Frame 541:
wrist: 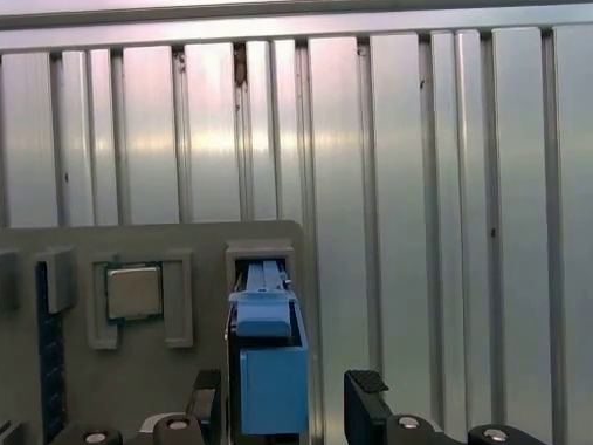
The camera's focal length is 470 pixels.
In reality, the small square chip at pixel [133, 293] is 0.03 m wide.
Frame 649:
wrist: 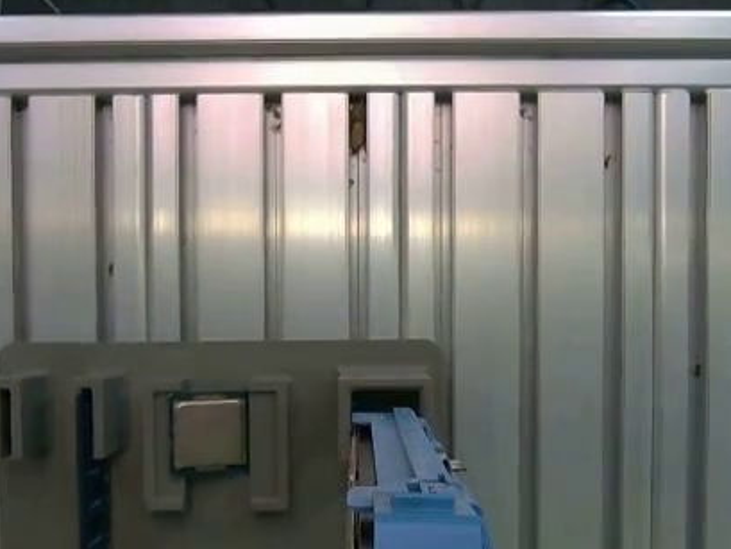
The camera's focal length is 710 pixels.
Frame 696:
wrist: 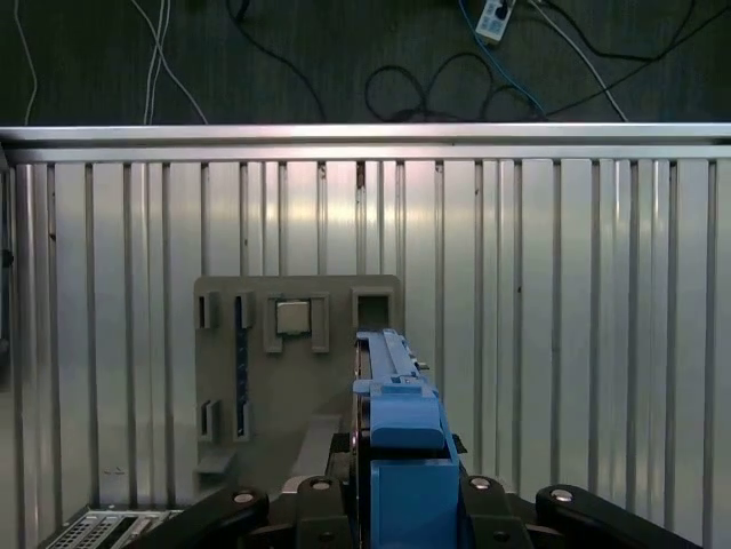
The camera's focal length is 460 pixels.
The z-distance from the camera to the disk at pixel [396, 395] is 0.13 m.
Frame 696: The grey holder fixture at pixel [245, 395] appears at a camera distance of 0.45 m.
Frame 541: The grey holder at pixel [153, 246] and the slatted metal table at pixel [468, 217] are 0.20 m apart.
